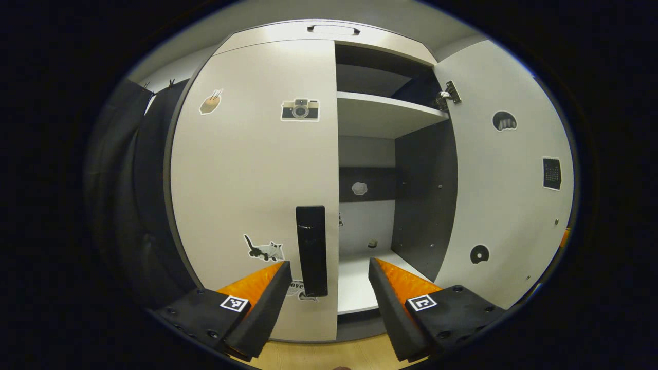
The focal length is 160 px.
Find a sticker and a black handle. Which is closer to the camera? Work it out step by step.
Sticker: pixel (268, 252), depth: about 19.7 cm
Black handle: pixel (311, 237), depth: about 16.8 cm
Compare the depths: 16.8 < 19.7
Closer: black handle
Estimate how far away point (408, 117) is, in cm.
29.1
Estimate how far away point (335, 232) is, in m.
0.202
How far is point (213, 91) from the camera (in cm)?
16.6
